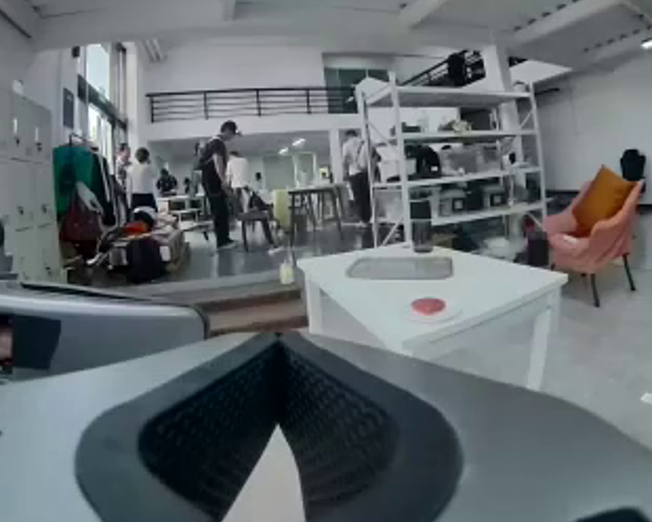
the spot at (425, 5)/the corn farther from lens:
not visible
the spot at (421, 190) depth value (feet):
9
meat in frame:
yes
